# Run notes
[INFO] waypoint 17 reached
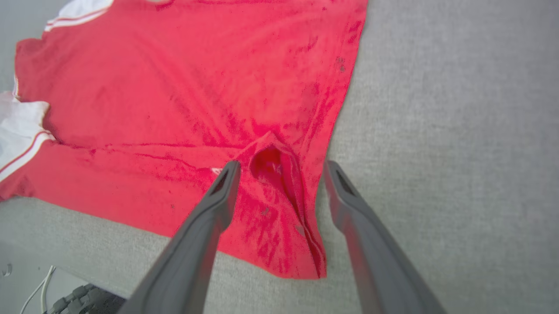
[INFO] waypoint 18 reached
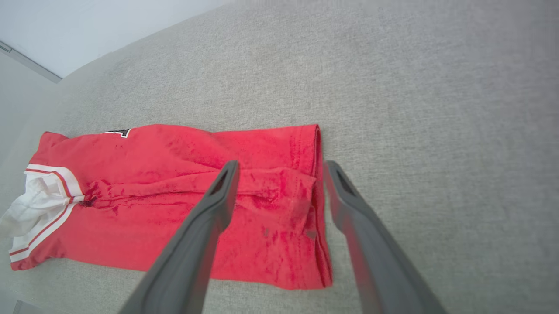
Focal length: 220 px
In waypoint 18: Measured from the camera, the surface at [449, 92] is 17 cm away.
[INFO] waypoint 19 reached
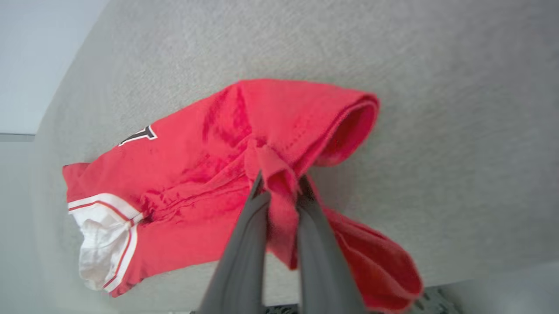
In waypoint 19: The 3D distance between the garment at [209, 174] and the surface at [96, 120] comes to 26 cm.
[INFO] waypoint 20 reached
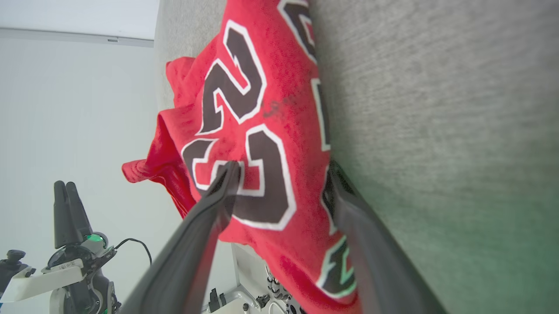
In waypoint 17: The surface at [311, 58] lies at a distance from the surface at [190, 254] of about 16 cm.
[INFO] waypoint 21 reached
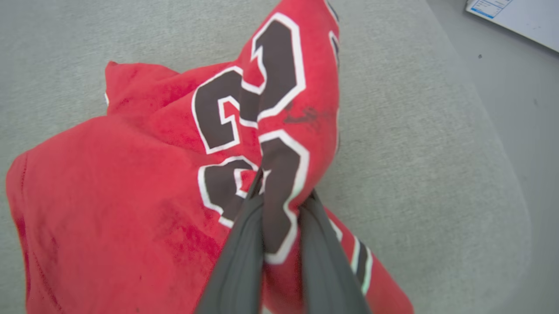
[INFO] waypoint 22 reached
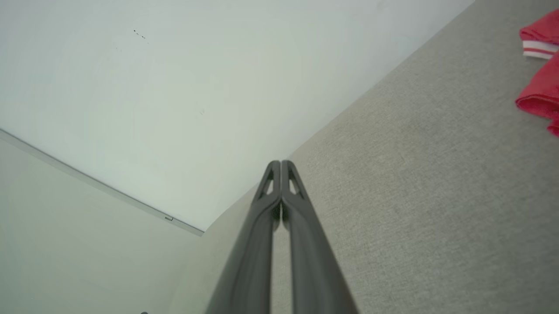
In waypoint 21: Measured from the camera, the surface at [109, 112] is 17 cm away.
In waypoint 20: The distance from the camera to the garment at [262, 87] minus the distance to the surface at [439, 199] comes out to 2 cm.
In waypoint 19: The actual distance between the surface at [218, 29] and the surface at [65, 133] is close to 43 cm.
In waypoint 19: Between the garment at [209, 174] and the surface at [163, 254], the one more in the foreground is the garment at [209, 174].
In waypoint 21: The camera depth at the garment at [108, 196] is 16 cm.
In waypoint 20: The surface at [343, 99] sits 9 cm from the camera.
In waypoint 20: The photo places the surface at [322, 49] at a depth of 9 cm.
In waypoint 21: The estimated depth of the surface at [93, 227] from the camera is 16 cm.
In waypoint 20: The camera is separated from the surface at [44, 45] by 73 cm.
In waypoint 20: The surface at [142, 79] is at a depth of 89 cm.
